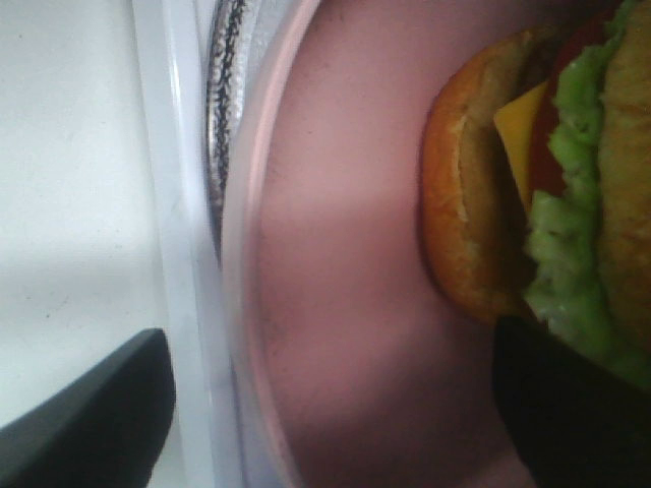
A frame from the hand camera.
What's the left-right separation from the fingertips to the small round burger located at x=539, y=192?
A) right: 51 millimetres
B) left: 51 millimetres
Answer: A)
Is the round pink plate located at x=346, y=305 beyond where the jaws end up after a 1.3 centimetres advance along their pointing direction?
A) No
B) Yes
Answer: B)
